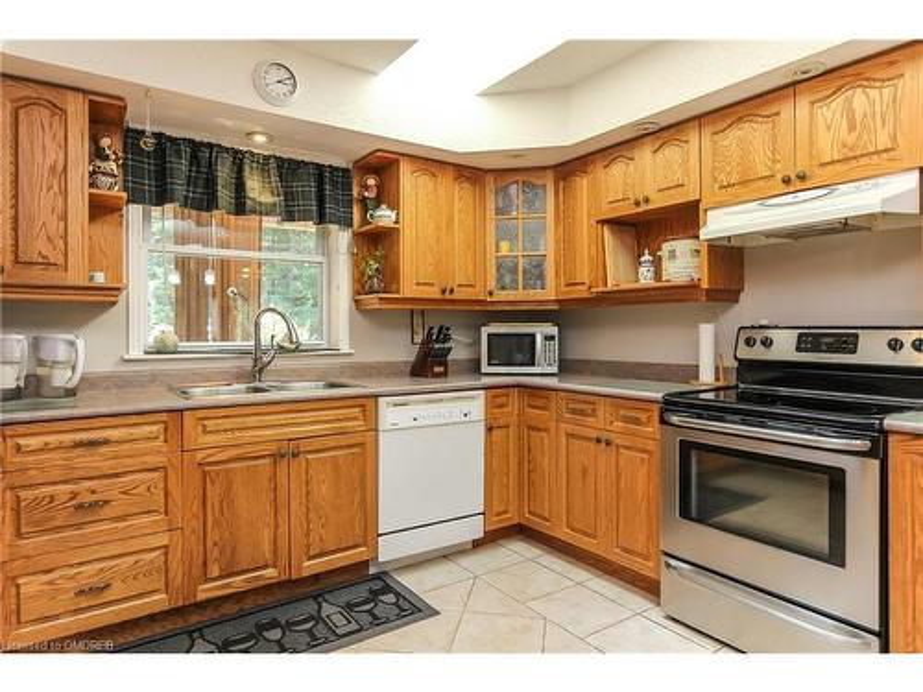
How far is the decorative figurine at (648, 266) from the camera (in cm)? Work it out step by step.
Edge pixels: (646, 248), (647, 284)
Actual span ≈ 18.9 cm
Span in pixels = √((647 − 646)² + (284 − 248)²) = 36 px
Focal length ≈ 570 px
Distance = focal length × actual span / span in pixels = 570 × 18.9 / 36 = 299.2 cm
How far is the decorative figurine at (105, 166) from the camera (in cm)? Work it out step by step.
Edge pixels: (106, 134), (104, 191)
Actual span ≈ 24.8 cm
Span in pixels = √((106 − 104)² + (191 − 134)²) = 57 px
Distance = focal length × actual span / span in pixels = 570 × 24.8 / 57 = 248.0 cm
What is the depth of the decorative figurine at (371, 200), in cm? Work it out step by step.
Edge pixels: (370, 173), (369, 221)
Actual span ≈ 27.9 cm
Span in pixels = √((370 − 369)² + (221 − 173)²) = 48 px
Distance = focal length × actual span / span in pixels = 570 × 27.9 / 48 = 331.3 cm
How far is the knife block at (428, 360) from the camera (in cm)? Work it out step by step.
Edge pixels: (411, 364), (449, 363)
Actual span ≈ 22.3 cm
Span in pixels = √((449 − 411)² + (364 − 363)²) = 38 px
Distance = focal length × actual span / span in pixels = 570 × 22.3 / 38 = 334.5 cm
